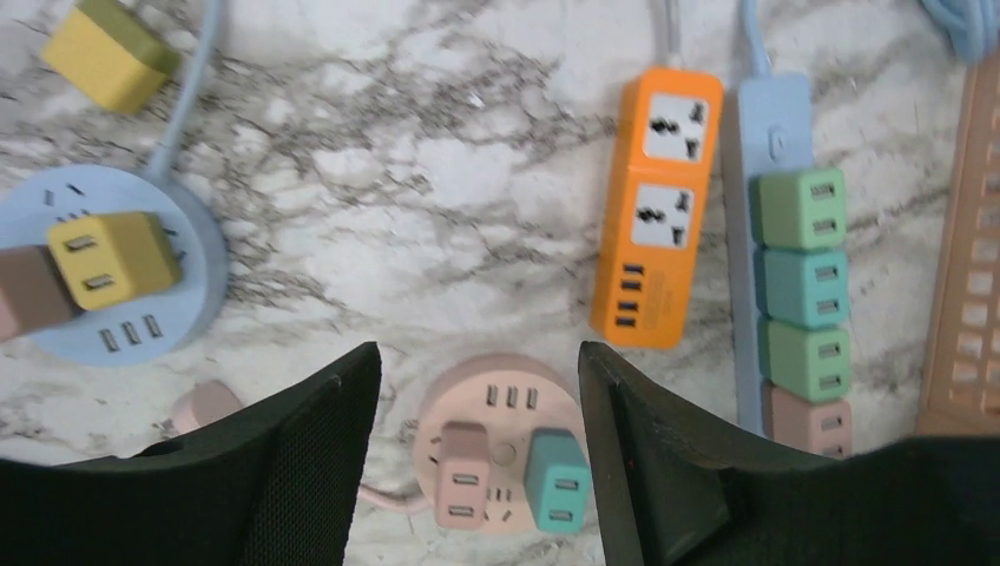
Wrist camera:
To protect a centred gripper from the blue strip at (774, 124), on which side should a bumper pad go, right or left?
Right.
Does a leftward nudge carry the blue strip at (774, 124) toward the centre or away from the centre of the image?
Toward the centre.
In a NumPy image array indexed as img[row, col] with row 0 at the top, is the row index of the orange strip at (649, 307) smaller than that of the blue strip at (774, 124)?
No.
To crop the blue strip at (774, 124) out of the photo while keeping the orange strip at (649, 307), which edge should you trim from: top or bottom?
Top.
